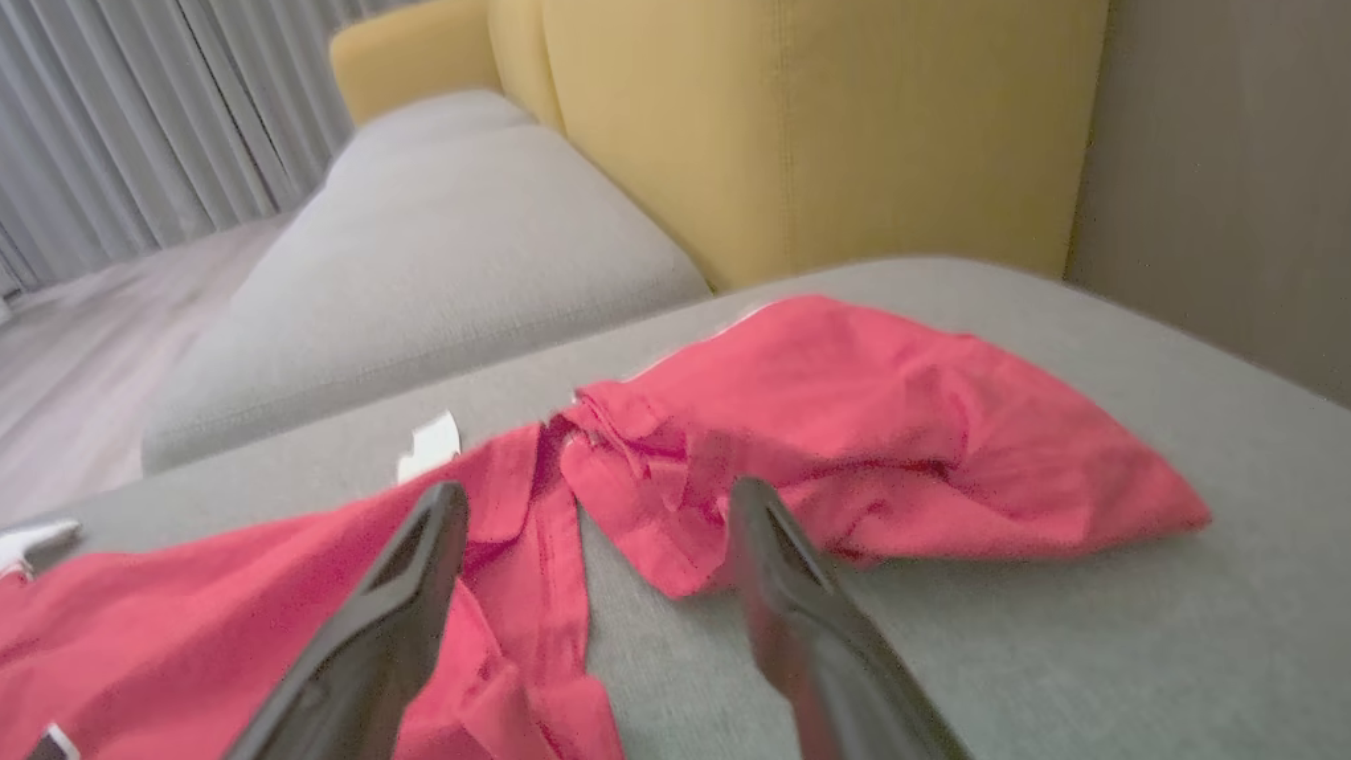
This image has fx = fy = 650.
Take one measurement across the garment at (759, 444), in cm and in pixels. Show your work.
Real span ≈ 18.6 cm
Edge pixels: (563, 465), (1101, 409)
Span in the image = √((1101 - 563)² + (465 - 409)²) = 541 px
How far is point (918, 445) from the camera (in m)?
0.197
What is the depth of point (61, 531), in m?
0.346
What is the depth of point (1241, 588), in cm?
18.3
